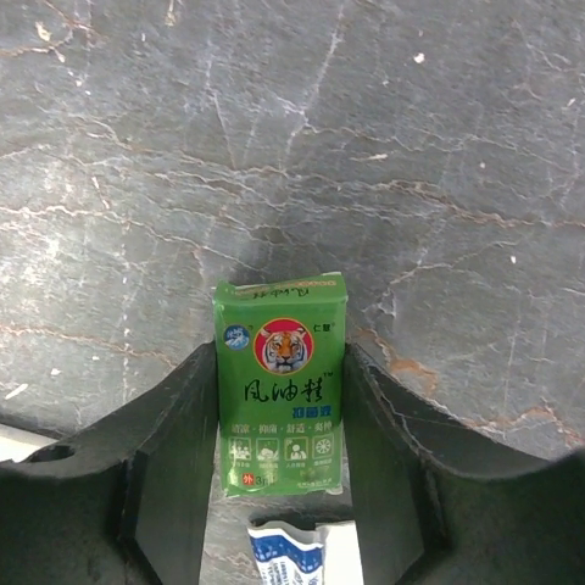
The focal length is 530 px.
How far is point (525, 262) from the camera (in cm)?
15.4
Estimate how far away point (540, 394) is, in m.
0.165
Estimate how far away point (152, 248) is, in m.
0.146
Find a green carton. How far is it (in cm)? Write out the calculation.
Pixel: (278, 319)
Edge pixels: (279, 282), (288, 494)
Size in pixels = √((288 − 279)² + (494 − 282)²) = 212 px
Actual size ≈ 5.8 cm
Depth = focal length × actual size / size in pixels = 530 × 5.8 / 212 = 14.5 cm
